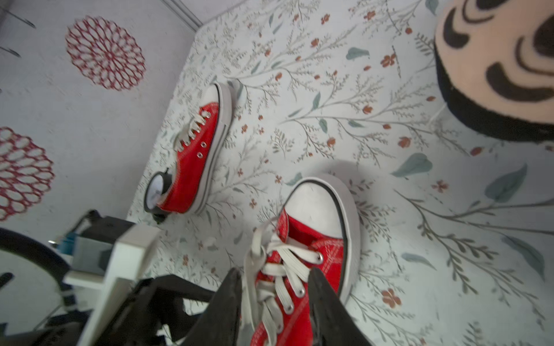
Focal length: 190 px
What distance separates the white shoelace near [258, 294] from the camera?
178 mm
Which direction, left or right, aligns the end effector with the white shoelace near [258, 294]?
left
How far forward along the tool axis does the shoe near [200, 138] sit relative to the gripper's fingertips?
271 mm
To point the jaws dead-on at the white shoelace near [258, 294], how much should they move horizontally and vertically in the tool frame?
left: 16 mm; down: 88 mm
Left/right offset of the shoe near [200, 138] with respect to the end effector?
left: 135 mm
